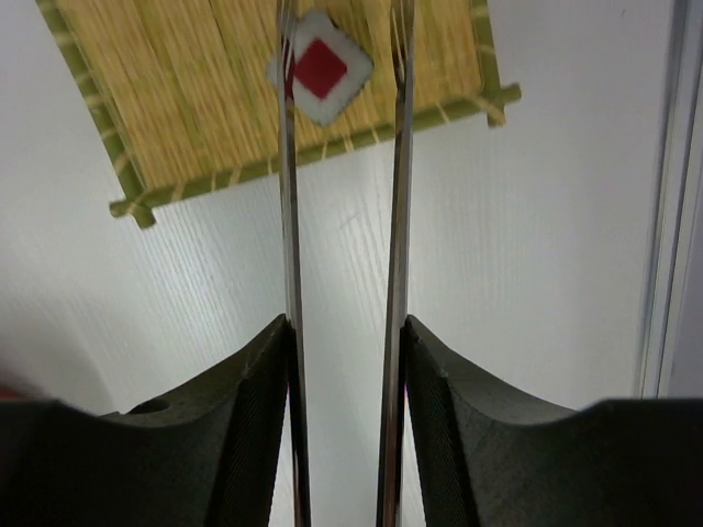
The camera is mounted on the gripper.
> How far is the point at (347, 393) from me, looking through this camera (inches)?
About 12.8 inches from the camera.
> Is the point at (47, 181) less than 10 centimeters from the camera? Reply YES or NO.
NO.
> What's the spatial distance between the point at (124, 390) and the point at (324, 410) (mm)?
Just about 146 millimeters.
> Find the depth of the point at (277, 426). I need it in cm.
About 12.2 centimeters from the camera.
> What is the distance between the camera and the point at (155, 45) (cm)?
I'd say 21.7 centimeters.
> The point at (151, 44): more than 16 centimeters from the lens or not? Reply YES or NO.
YES.
